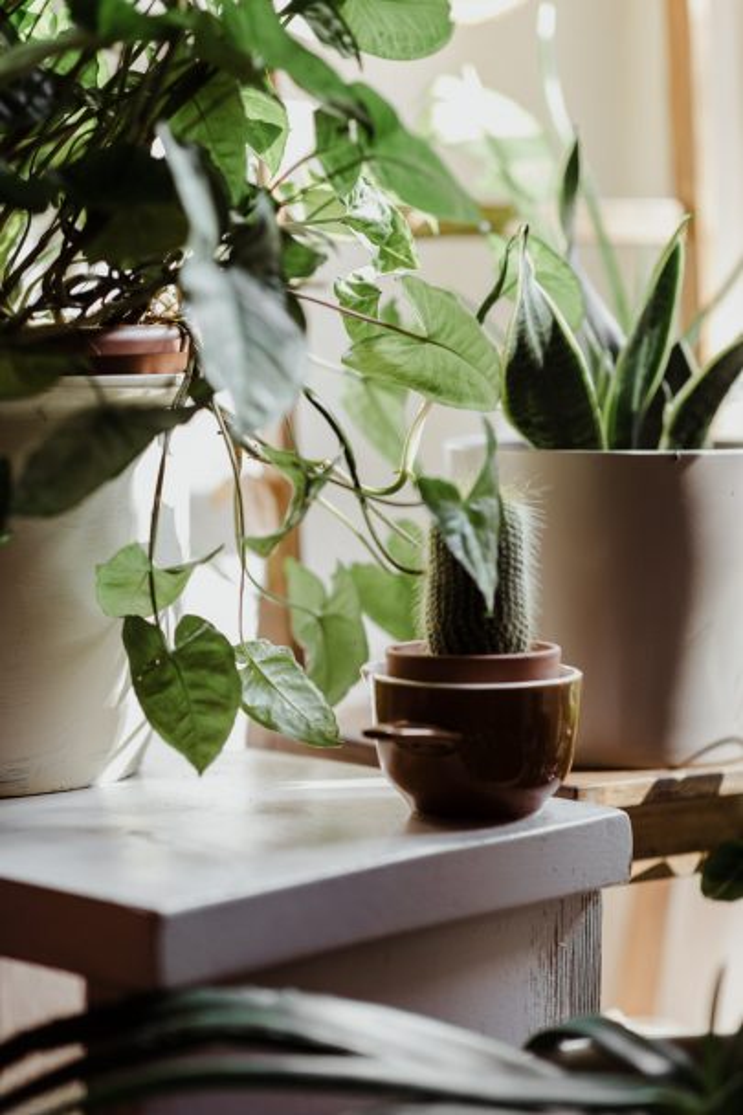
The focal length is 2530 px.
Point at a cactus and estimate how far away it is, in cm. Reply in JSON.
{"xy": [466, 600], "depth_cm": 124.0}
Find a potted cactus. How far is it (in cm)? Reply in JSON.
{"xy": [476, 666], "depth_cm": 123.0}
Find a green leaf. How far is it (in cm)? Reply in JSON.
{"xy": [235, 316], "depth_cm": 104.1}
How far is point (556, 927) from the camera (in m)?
1.268
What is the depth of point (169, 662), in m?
1.255
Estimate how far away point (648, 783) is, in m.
1.406
